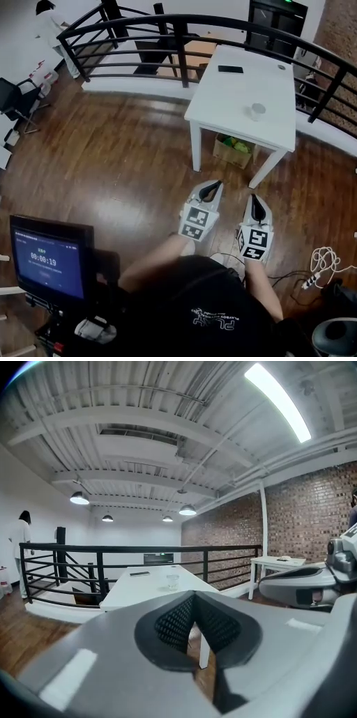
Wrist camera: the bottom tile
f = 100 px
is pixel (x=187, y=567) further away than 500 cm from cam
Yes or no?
yes
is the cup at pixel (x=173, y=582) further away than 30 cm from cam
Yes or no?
yes
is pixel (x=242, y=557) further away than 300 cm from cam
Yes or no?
no
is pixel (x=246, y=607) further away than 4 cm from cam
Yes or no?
yes
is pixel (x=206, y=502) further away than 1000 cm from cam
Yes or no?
no
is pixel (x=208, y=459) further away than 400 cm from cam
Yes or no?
no
